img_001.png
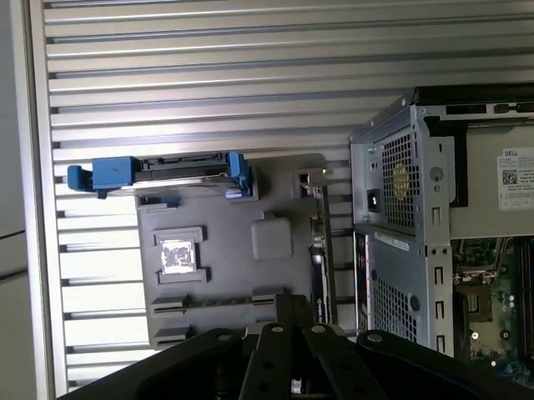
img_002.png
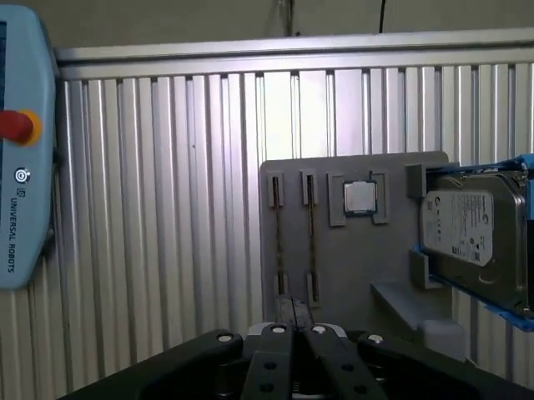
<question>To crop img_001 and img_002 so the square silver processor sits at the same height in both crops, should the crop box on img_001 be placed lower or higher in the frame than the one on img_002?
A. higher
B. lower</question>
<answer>B</answer>
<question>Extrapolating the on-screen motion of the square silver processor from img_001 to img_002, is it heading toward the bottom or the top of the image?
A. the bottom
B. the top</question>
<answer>B</answer>
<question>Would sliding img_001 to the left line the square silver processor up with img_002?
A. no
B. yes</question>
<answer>A</answer>
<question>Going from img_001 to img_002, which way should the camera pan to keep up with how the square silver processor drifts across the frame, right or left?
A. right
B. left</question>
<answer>A</answer>
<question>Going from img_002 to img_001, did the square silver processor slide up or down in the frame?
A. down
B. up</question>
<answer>A</answer>
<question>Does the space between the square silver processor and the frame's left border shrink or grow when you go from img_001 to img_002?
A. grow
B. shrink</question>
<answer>A</answer>
